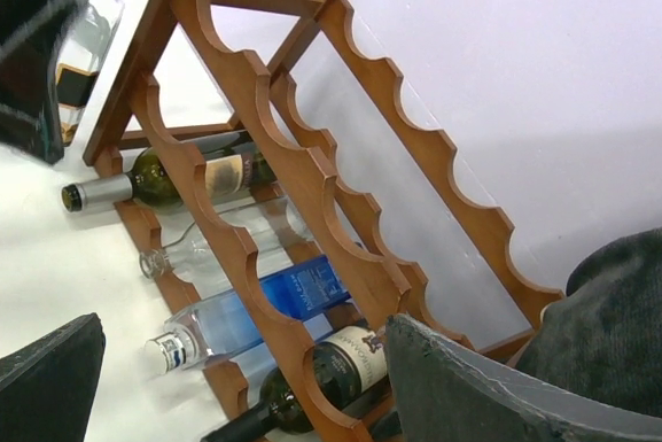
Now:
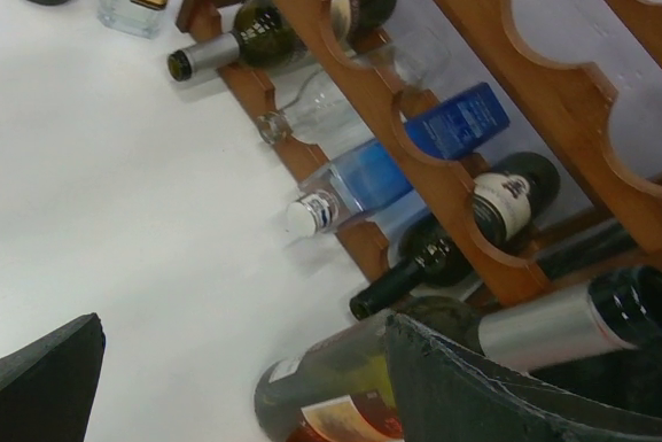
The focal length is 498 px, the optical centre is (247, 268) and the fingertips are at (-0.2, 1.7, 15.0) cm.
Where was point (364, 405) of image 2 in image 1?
out of view
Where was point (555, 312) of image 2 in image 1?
out of view
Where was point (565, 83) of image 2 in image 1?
[369, 272]
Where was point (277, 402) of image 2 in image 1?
out of view
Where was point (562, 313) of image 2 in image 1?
out of view
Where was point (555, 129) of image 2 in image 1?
[365, 308]
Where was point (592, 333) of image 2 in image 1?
out of view
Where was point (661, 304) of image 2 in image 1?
out of view
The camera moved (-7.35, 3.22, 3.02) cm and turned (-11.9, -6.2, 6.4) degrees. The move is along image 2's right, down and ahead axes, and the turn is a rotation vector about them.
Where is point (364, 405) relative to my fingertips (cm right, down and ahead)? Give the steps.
Match in image 1: out of view, so can't triangulate
Estimated depth ~ 27.5 cm
Right of the camera = (x - centre x) * depth / focal length = (364 - 247) * 27.5 / 498 = 6.5 cm
Down from the camera = (y - centre y) * depth / focal length = (405 - 268) * 27.5 / 498 = 7.6 cm
Offset = (right, down, depth) - fingertips = (6.5, 7.6, 27.5) - (-0.2, 1.7, 15.0) = (6.7, 5.9, 12.5) cm
Would closing now pinch that exact spot? no
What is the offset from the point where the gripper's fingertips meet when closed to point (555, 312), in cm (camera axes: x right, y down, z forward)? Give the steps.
Match in image 1: out of view, so can't triangulate
Estimated depth ~ 19.2 cm
Right of the camera = (x - centre x) * depth / focal length = (555 - 247) * 19.2 / 498 = 11.9 cm
Down from the camera = (y - centre y) * depth / focal length = (312 - 268) * 19.2 / 498 = 1.7 cm
Offset = (right, down, depth) - fingertips = (11.9, 1.7, 19.2) - (-0.2, 1.7, 15.0) = (12.1, 0.0, 4.2) cm
Would closing now pinch that exact spot? no
